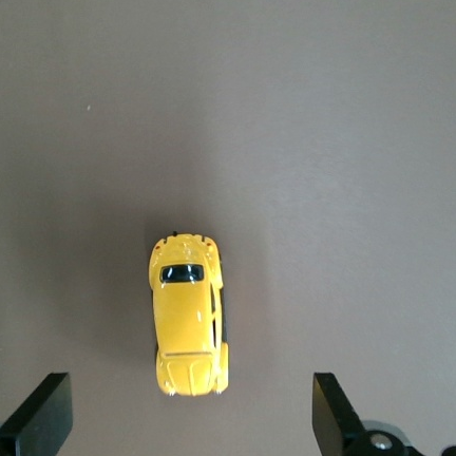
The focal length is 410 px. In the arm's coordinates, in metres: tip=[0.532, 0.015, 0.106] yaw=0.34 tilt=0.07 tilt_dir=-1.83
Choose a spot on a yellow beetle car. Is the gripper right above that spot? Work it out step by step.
Yellow beetle car: pixel (186, 271)
Going straight down, the gripper lands at: (206, 313)
Gap right in the picture: about -0.011 m
Gap up in the picture: about 0.025 m
Picture right, in the arm's axes = (cos(yaw), sin(yaw)) = (cos(0.34), sin(0.34)) = (0.943, 0.333)
Picture up, in the arm's axes = (-sin(yaw), cos(yaw)) = (-0.333, 0.943)
Move = gap right * picture right + gap up * picture up = -0.011 * (0.943, 0.333) + 0.025 * (-0.333, 0.943) = (-0.019, 0.020) m
Target = tip + move = (0.532, 0.015) + (-0.019, 0.020) = (0.513, 0.035) m
Length of the move = sqrt((-0.019)^2 + 0.020^2) = 0.028 m
Lined up (within 0.02 m)? 0.028 >= 0.02, so no
